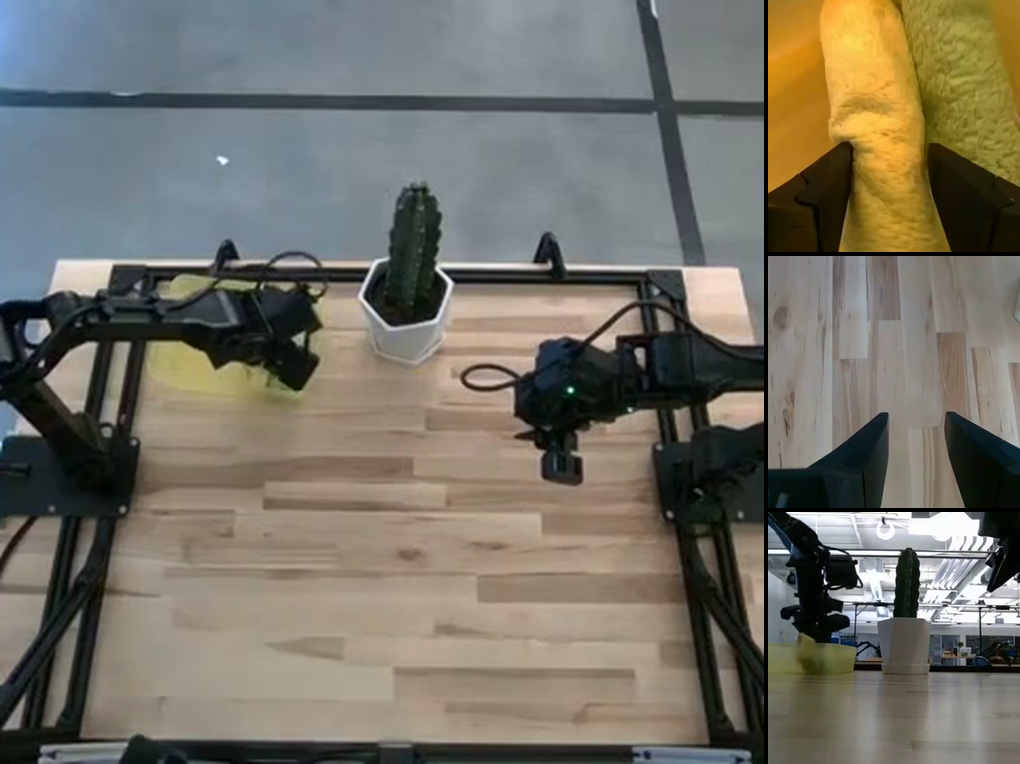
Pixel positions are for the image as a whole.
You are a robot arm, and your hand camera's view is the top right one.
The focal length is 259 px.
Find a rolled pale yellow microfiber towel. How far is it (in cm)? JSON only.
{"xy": [872, 116], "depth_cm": 10.2}
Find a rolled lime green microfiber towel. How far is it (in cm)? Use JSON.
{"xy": [963, 84], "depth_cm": 10.5}
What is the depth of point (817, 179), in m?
0.071
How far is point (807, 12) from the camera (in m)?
0.173
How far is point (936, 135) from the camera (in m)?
0.113
